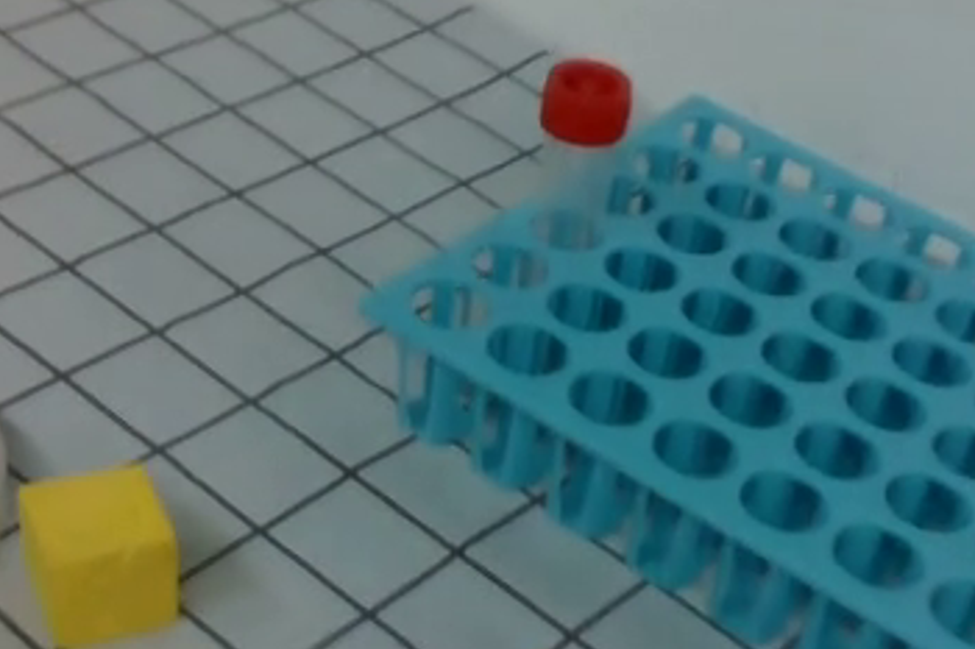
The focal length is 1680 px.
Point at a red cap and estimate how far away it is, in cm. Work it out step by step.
Location: (589, 98)
Edge pixels: (541, 103), (630, 103)
Apparent size = 630 - 541 = 89 px
Actual size ≈ 3.1 cm
Distance = focal length × actual size / apparent size = 1680 × 3.1 / 89 = 58.5 cm
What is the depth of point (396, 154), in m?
0.67
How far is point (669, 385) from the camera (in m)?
0.51
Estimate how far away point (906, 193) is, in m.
0.68
